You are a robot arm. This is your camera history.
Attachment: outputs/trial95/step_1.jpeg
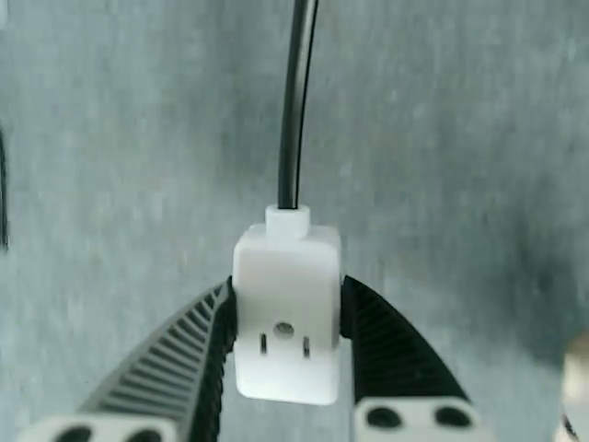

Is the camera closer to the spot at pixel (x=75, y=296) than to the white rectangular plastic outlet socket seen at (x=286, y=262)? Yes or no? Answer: No.
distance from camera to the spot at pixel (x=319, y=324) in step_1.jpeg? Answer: Around 115 mm.
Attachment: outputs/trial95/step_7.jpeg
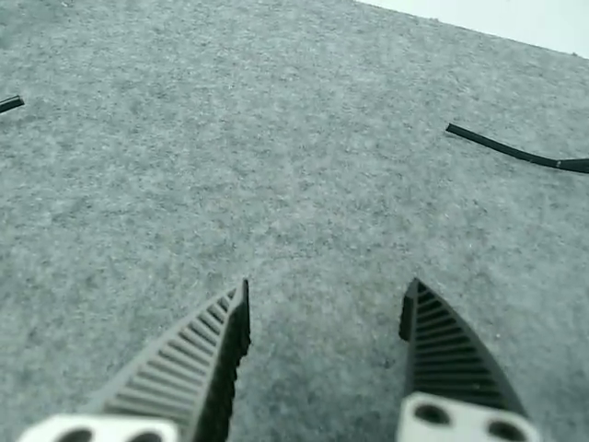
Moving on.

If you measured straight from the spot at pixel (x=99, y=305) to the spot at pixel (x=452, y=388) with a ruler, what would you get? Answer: Around 113 mm.
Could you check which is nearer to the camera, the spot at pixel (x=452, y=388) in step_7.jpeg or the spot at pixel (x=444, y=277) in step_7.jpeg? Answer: The spot at pixel (x=452, y=388) in step_7.jpeg.
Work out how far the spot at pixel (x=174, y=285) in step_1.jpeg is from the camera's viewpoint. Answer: Around 240 mm.
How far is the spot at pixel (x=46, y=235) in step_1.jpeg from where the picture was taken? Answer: Around 238 mm.
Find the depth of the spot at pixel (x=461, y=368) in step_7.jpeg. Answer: Around 85 mm.
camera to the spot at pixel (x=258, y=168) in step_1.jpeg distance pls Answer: Around 208 mm.
